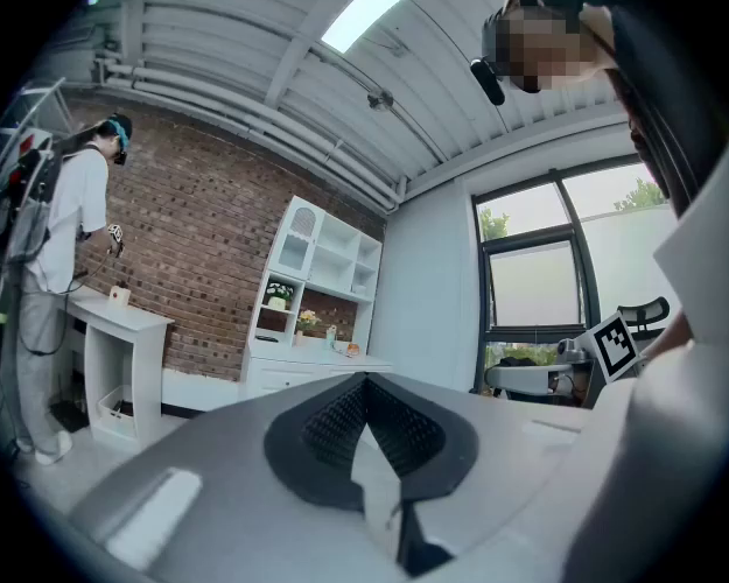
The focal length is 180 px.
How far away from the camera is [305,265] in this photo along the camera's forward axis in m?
1.314

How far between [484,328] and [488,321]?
0.071m

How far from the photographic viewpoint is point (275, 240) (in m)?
1.240

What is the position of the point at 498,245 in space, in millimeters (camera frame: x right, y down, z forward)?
(1283, -441, 1411)

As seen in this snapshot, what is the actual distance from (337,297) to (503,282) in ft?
5.458

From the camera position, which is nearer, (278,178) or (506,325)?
(506,325)

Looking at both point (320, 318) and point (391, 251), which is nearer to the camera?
point (320, 318)

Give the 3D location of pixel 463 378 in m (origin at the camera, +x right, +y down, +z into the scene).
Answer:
(0.757, 0.670, 1.163)

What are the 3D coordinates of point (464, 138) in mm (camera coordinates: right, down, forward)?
(1090, -1680, 1388)

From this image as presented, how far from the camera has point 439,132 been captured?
141.2cm

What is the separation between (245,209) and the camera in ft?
4.288

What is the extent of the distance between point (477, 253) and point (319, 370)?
1.707m

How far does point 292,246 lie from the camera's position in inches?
51.30

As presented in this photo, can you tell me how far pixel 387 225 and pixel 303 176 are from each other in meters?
1.319

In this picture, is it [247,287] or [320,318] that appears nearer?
[247,287]

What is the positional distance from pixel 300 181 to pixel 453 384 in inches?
95.64

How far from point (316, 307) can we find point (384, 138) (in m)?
2.031

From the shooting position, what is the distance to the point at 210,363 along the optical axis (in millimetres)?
1055

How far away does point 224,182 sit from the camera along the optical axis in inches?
46.08

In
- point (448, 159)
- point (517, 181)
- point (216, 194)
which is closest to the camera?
point (216, 194)

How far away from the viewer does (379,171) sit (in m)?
2.079

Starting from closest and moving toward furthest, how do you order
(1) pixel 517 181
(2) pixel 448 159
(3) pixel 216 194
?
(3) pixel 216 194 < (1) pixel 517 181 < (2) pixel 448 159

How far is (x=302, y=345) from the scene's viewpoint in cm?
142.8
